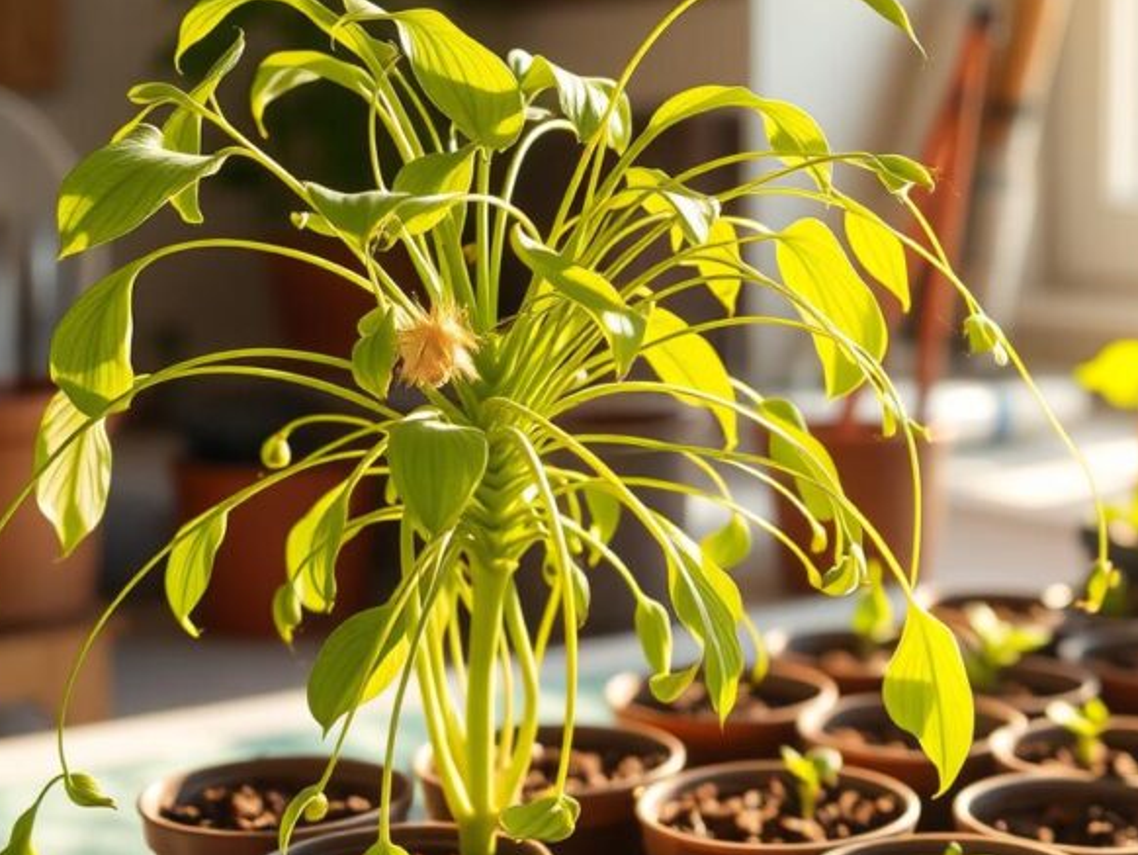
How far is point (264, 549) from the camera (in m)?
1.68
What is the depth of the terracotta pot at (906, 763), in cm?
89.1
